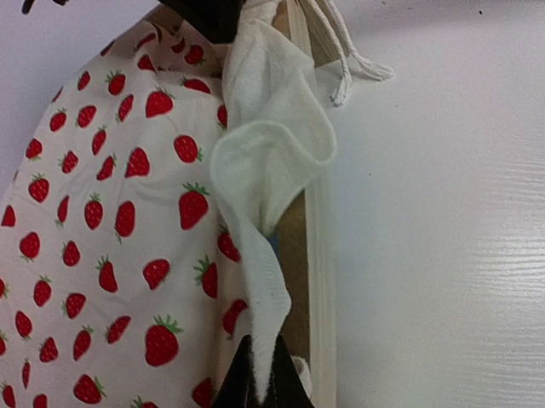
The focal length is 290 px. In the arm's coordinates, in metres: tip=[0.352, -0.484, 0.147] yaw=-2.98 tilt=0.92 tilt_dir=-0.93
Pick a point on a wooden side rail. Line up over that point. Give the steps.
Wooden side rail: at (295, 246)
Going straight down, the gripper lands at: (356, 319)
Gap right in the picture ≈ 0.005 m (measured in the arm's xy plane; from this camera angle, the point appears left of the landing spot)
Gap up in the picture ≈ 0.040 m
Picture right, in the arm's axes = (cos(yaw), sin(yaw)) = (cos(-2.98), sin(-2.98)) = (-0.987, -0.161)
Picture up, in the arm's axes = (-sin(yaw), cos(yaw)) = (0.161, -0.987)
Move = gap right × picture right + gap up × picture up = 0.005 × (-0.987, -0.161) + 0.040 × (0.161, -0.987) = (0.002, -0.040) m
Goal = tip + move = (0.352, -0.484) + (0.002, -0.040) = (0.354, -0.524) m
Length of the move = √(0.002² + (-0.040)²) = 0.040 m
Lined up before moving (within 0.02 m)? 0.040 ≥ 0.02, so no
